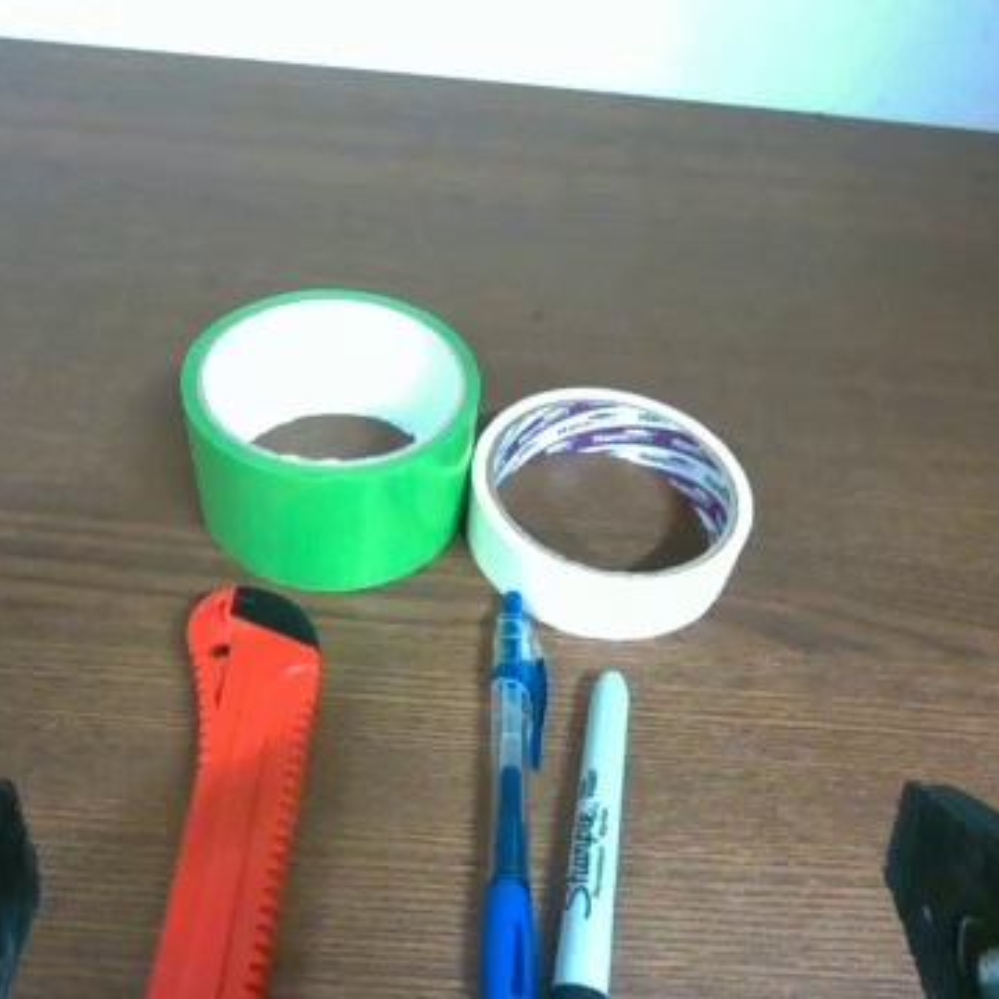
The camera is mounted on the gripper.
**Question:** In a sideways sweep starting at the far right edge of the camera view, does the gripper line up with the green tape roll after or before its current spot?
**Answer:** after

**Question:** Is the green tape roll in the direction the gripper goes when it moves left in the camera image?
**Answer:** yes

